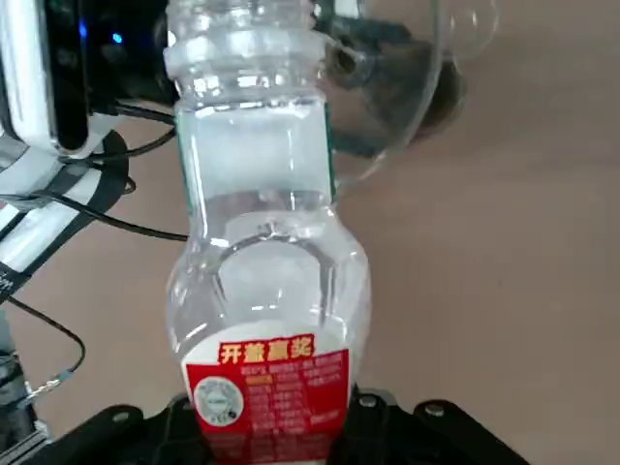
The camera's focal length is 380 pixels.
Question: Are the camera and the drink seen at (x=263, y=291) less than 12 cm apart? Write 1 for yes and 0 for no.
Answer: 1

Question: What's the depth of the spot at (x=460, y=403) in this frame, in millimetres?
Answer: 543 mm.

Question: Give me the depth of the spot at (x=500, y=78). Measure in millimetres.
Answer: 430 mm.

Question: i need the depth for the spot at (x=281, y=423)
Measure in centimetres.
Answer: 9.1 cm.

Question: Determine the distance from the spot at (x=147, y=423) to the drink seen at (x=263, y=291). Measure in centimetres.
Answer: 5.7 cm.

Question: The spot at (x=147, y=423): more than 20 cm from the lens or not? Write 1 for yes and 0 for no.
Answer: 0

